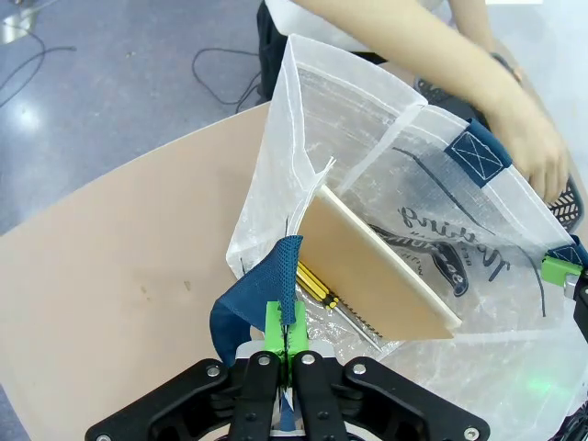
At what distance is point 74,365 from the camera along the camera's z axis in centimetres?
36.8

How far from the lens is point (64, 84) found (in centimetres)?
130.6

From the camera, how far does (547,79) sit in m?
0.953

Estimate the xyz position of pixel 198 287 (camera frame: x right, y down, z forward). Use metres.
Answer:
(-0.114, 0.076, 0.415)

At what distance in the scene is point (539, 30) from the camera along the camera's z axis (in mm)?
857

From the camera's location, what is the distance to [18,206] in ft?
3.829

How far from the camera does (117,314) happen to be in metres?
0.392

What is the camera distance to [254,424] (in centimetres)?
7.5

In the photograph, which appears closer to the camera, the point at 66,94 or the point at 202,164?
the point at 202,164

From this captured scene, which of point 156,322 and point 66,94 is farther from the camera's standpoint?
point 66,94

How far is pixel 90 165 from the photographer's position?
125.0cm

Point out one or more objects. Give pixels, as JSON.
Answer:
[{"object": "tan flat board", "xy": [377, 266]}]

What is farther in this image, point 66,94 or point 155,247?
point 66,94

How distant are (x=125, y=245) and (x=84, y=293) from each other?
9.0 centimetres

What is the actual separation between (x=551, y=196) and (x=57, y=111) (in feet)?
5.880

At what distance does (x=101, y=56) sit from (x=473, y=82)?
172.9cm

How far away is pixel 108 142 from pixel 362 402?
1.491 m

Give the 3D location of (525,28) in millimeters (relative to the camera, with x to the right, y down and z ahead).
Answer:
(959, -801, 918)
